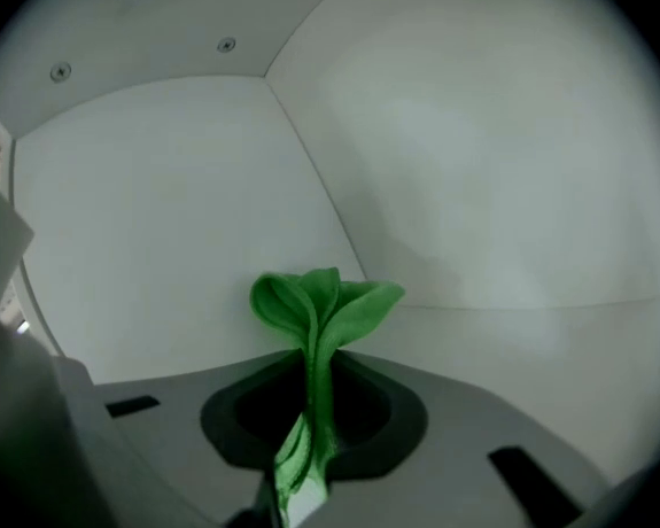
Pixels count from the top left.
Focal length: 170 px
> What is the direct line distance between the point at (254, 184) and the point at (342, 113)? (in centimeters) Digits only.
9.7
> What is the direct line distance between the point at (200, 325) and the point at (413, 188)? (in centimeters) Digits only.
18.1
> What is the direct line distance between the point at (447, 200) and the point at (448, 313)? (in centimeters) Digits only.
10.5
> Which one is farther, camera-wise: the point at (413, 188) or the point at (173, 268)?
point at (413, 188)
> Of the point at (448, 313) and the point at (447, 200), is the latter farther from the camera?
Nope.
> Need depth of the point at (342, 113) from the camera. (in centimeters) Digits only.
12.0
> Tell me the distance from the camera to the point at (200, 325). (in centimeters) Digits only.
8.9
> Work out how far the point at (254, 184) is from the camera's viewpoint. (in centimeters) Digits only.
12.4
